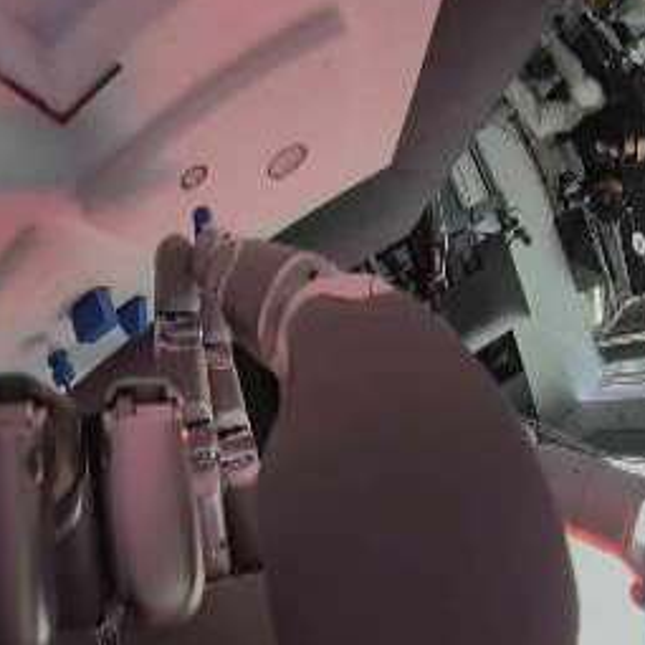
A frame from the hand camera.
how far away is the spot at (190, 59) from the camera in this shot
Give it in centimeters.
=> 8.4
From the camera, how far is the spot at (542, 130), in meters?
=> 1.980
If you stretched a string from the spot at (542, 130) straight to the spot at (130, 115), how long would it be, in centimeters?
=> 266.8
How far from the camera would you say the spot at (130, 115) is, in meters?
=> 0.088
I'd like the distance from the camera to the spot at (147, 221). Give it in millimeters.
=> 134
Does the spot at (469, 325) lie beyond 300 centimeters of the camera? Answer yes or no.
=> No.
